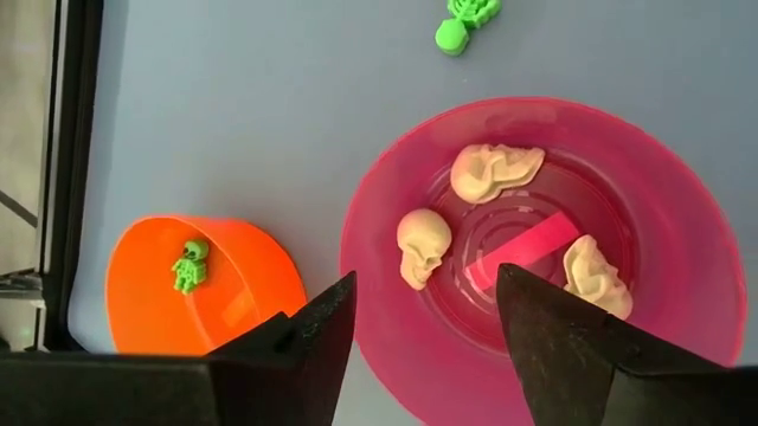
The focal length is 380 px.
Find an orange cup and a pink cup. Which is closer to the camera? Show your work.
Orange cup: at (141, 295), depth ≈ 22.5 cm
Pink cup: at (663, 213), depth ≈ 11.8 cm
Compare the depths: 11.8 < 22.5
Closer: pink cup
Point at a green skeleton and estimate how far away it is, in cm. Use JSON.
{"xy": [190, 265], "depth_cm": 22.8}
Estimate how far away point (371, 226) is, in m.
0.152
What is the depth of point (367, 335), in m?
0.150
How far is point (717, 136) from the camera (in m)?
0.127
